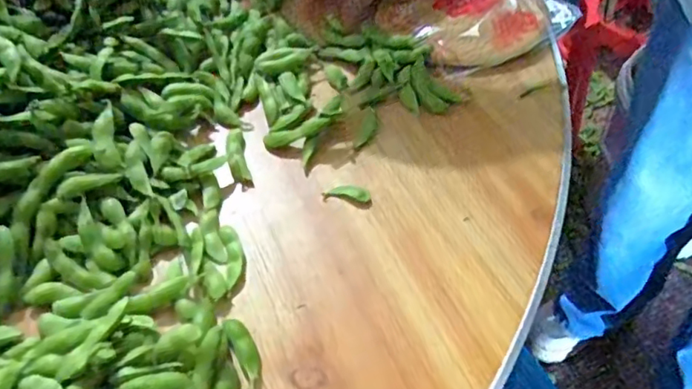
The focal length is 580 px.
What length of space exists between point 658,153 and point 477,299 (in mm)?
449

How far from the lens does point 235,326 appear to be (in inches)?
12.97

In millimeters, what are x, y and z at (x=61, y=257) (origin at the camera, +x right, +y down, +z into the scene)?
(-174, 39, 354)

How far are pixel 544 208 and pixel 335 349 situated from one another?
0.560 ft

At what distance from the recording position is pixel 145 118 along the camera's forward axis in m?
0.42

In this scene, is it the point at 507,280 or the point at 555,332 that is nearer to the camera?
the point at 507,280

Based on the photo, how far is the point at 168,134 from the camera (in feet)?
1.35

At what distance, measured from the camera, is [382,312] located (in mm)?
341

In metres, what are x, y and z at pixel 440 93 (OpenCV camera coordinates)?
(0.075, -0.079, 0.455)

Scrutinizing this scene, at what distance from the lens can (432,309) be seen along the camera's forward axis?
1.119 feet

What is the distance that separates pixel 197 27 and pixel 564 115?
1.008 ft

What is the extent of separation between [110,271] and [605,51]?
1.40m

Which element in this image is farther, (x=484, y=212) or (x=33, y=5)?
(x=33, y=5)

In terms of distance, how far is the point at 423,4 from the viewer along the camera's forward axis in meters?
0.51

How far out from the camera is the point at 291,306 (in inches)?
13.55

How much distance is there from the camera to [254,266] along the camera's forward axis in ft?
1.19

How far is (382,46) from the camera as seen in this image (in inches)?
19.18

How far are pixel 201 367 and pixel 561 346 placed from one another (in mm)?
914

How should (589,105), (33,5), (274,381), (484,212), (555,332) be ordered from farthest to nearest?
(589,105)
(555,332)
(33,5)
(484,212)
(274,381)

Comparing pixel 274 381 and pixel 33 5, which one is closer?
pixel 274 381

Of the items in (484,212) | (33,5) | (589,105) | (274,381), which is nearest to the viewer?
(274,381)

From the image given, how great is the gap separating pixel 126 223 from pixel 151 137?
2.86 inches

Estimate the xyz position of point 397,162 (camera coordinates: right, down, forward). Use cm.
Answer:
(3.7, -2.3, 41.6)
